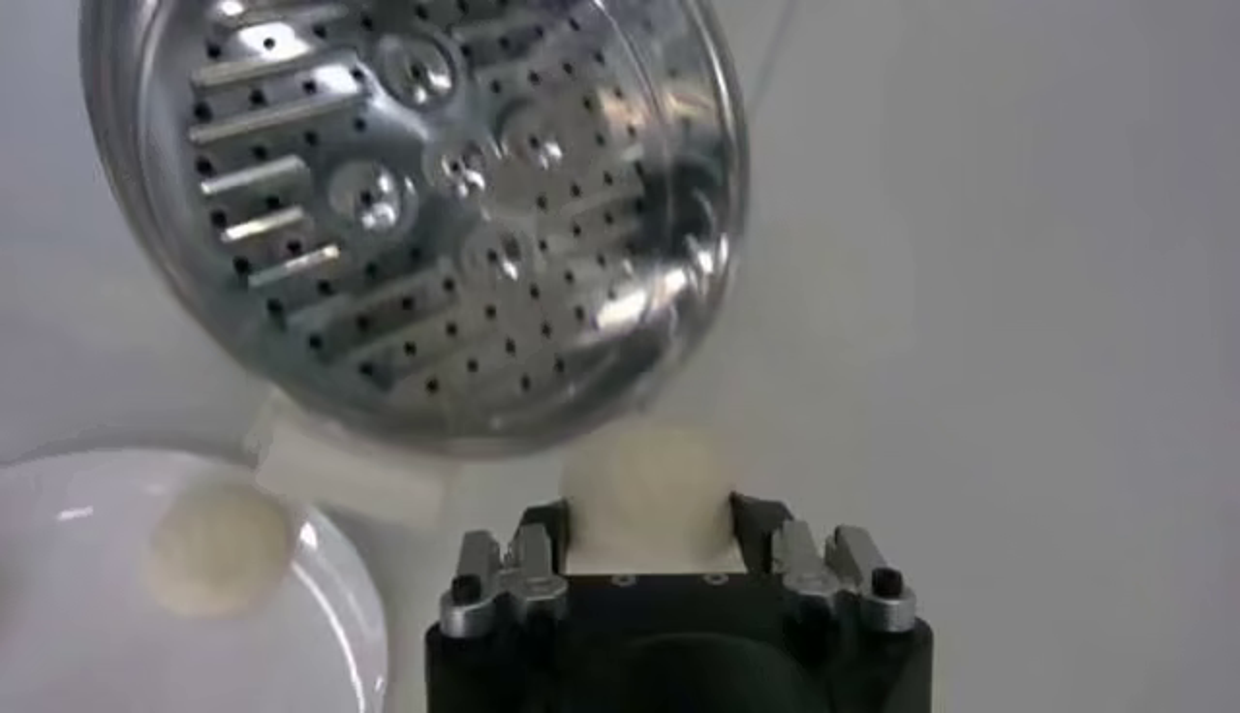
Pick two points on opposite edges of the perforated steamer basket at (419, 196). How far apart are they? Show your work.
Real size ≈ 28.3 cm
Edge pixels: (130, 228), (743, 228)
Size in pixels = 743 - 130 = 613 px
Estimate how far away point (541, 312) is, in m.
0.376
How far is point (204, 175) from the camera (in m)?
0.290
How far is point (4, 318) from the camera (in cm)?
36.8
